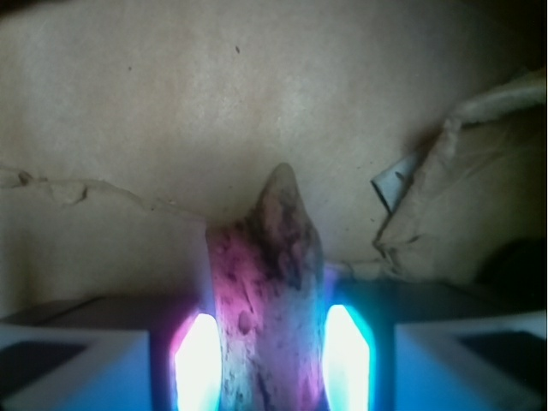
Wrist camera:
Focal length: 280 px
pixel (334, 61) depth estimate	5.1 centimetres
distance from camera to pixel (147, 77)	4.9 centimetres
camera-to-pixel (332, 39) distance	5.1 centimetres
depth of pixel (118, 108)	5.0 centimetres
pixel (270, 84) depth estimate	5.2 centimetres
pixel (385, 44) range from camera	5.1 centimetres
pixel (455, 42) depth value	5.2 centimetres
